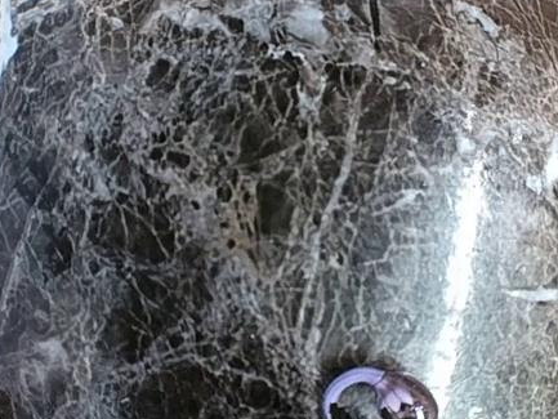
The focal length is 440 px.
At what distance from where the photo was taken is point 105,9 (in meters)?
0.103

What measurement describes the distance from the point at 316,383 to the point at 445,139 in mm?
71

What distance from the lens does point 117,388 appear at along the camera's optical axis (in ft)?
0.344

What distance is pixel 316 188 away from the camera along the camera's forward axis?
0.350 feet

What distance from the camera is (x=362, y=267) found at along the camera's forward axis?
0.107 meters

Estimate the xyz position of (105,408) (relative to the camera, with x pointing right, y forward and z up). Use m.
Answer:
(-0.046, 0.105, -0.054)

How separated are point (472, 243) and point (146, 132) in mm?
88

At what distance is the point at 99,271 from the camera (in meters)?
0.104

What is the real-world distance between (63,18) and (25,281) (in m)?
0.072

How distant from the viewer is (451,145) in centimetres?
10.8

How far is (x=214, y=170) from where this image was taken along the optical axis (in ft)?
0.345

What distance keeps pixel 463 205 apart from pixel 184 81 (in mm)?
78

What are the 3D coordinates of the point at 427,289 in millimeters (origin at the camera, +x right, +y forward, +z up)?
(38, 108, -21)

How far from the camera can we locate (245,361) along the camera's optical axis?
10.6cm

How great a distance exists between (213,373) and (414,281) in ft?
0.183

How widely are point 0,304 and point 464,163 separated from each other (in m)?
0.130

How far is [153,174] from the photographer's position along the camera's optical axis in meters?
0.105

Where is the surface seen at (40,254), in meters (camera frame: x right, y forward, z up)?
(-0.062, 0.103, -0.012)
